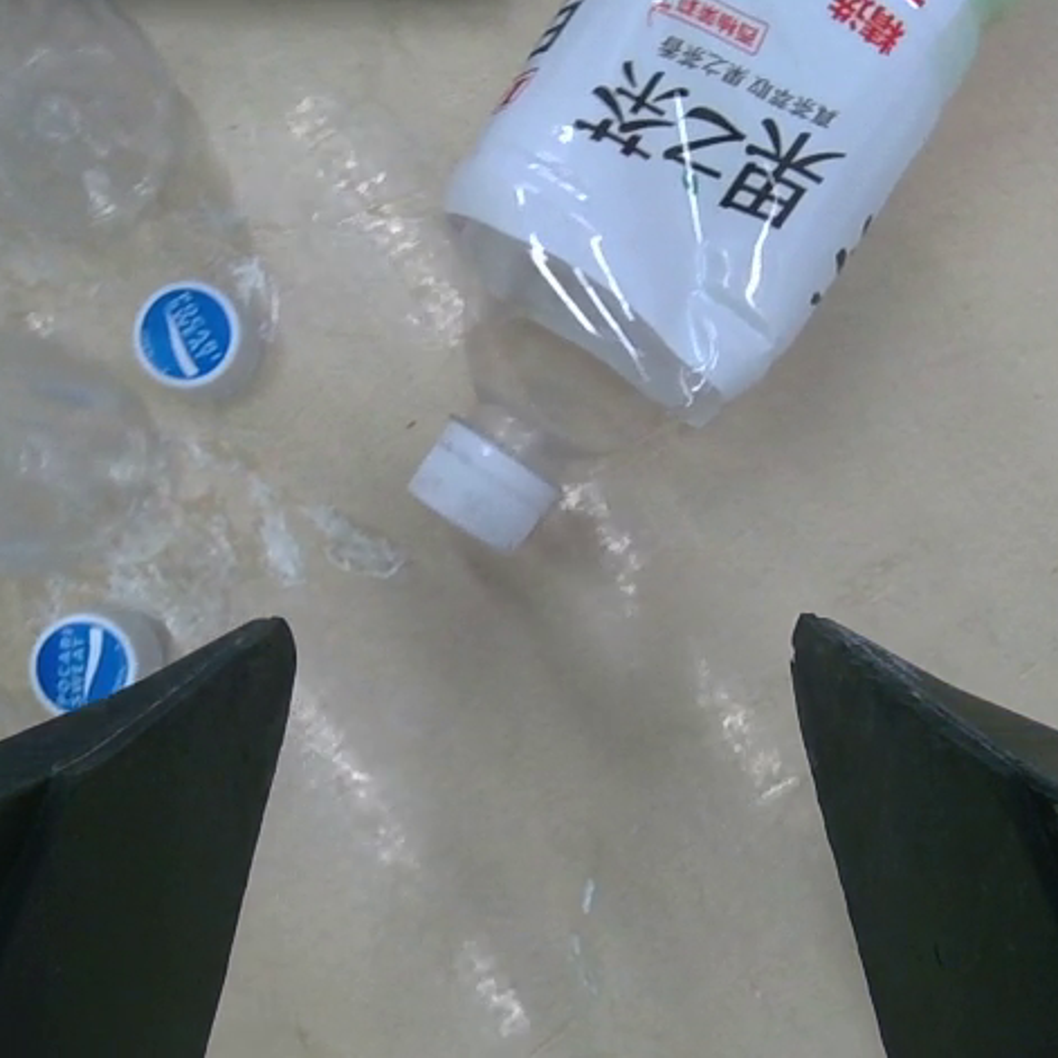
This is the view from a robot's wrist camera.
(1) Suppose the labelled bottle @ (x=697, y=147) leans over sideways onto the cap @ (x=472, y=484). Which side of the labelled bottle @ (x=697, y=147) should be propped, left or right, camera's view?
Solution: left
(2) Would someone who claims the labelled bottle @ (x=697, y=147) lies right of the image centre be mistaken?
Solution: no
